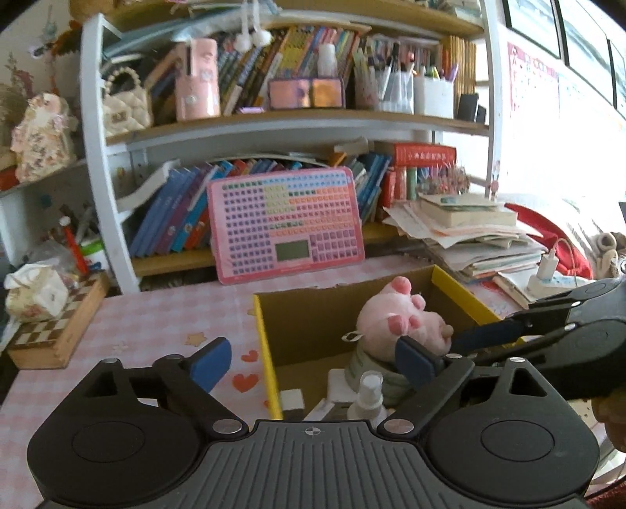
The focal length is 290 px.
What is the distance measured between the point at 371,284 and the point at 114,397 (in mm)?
316

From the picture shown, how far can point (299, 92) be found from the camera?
0.516m

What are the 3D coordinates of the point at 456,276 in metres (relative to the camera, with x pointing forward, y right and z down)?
(0.578, 0.307, 0.014)

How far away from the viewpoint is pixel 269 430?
0.194ft

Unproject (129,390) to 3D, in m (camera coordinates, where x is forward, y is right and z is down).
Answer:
(0.067, -0.053, 0.035)

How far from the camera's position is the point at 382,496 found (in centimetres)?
3.9

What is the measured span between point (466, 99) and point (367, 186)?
36.8 centimetres

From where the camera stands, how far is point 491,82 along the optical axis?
0.554 m

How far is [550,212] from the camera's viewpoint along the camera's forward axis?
968 millimetres

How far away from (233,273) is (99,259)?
1.163 feet

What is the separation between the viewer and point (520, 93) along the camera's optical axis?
0.894 m

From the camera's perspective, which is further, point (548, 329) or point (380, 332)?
point (380, 332)

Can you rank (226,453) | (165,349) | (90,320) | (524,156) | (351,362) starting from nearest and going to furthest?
(226,453) → (351,362) → (165,349) → (90,320) → (524,156)

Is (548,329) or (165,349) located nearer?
(548,329)

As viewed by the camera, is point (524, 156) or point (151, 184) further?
point (524, 156)

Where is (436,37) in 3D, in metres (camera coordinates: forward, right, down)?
(0.566, 0.341, -0.648)

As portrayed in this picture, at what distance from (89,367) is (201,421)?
461 millimetres

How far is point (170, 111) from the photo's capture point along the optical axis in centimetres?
48.9

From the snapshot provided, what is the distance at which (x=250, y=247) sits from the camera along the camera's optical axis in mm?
588

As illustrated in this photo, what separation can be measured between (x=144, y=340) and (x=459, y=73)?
0.958 metres

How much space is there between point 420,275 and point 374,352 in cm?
13.6

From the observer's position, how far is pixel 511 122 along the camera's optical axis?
0.950 metres

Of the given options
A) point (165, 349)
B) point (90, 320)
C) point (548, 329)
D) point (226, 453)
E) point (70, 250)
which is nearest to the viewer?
point (226, 453)
